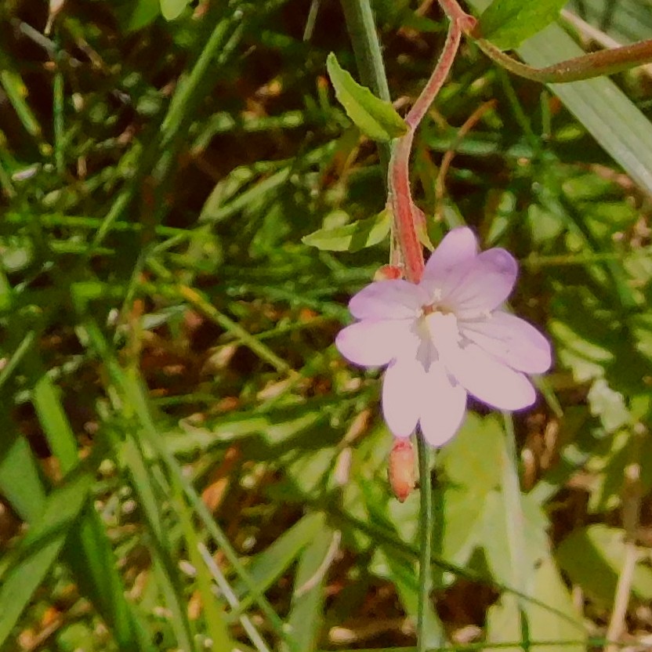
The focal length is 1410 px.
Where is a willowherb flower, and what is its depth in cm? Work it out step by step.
Location: (446, 339)
Endpoints: (383, 395), (517, 274)
Size in pixels = sqrt((517 - 383)^2 + (395 - 274)^2) = 181 px
Real size ≈ 1.3 cm
Depth = focal length * real size / size in pixels = 1410 * 1.3 / 181 = 10.1 cm
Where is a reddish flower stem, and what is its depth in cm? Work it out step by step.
Location: (403, 155)
Endpoints: (407, 276), (450, 22)
Size in pixels = sqrt((450 - 407)^2 + (276 - 22)^2) = 258 px
Real size ≈ 1.8 cm
Depth = focal length * real size / size in pixels = 1410 * 1.8 / 258 = 9.8 cm
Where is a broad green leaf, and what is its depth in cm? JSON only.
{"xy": [605, 565], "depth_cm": 13.9}
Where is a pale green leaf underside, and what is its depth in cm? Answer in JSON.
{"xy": [364, 106], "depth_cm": 9.6}
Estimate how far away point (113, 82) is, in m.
0.132
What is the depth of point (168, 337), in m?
0.141
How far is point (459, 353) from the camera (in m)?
0.102
